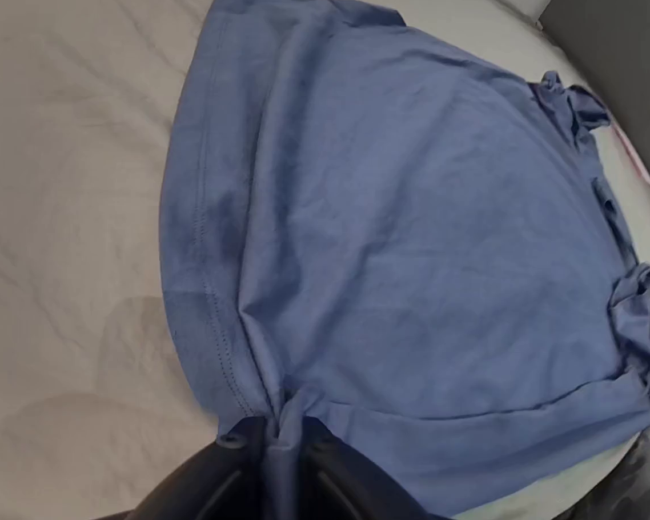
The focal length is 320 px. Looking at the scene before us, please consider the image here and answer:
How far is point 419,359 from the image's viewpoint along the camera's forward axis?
0.504 ft

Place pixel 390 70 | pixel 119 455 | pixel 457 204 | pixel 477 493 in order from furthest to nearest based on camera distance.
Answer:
pixel 390 70, pixel 457 204, pixel 477 493, pixel 119 455

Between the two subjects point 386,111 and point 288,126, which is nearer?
point 288,126

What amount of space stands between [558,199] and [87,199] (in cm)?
38.9

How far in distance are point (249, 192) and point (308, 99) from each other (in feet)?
0.308

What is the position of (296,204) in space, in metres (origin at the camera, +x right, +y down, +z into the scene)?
(-0.015, -0.029, 0.167)

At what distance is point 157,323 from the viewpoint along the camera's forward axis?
12.0cm

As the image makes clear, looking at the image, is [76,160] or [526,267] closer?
[76,160]

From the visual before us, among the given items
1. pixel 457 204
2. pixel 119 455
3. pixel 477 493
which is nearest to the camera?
pixel 119 455

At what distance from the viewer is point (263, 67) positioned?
210 millimetres

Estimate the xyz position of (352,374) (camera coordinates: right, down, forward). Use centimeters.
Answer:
(1.3, 5.1, 14.0)

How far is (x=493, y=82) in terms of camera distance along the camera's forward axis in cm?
34.9

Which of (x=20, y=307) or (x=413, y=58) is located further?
(x=413, y=58)

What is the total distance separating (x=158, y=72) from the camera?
0.179m

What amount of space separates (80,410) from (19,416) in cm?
3.1

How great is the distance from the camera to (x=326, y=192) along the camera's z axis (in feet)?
0.578

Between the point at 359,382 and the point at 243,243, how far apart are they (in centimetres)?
8.4

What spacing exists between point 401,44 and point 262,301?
328mm

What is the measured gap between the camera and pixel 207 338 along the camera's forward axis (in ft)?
0.398

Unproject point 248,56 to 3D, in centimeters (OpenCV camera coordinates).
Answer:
(-5.3, -15.6, 21.2)

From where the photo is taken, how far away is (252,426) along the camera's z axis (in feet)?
0.301

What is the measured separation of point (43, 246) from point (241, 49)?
200mm

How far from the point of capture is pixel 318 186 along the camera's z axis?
0.176 m
